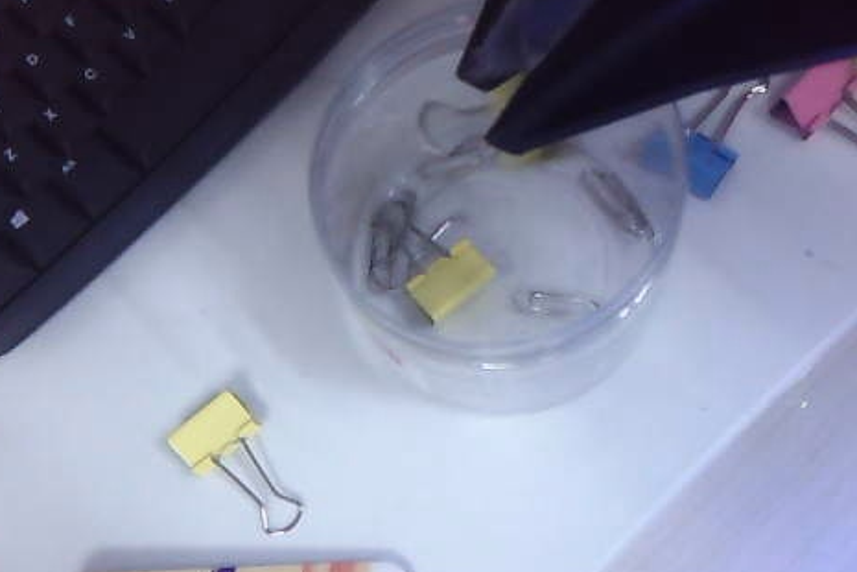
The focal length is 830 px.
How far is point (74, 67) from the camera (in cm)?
28.7
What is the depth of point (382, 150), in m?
0.291
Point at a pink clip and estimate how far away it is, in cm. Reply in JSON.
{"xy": [815, 95], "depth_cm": 26.8}
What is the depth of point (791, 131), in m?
0.274
